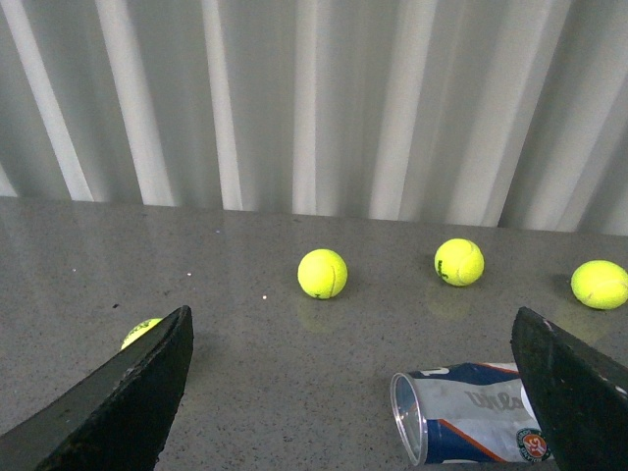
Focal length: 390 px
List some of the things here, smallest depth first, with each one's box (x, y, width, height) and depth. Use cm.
yellow tennis ball: [297, 248, 51, 51], 51.2 cm
yellow tennis ball: [571, 260, 57, 49], 51.8 cm
yellow tennis ball: [435, 238, 50, 49], 55.2 cm

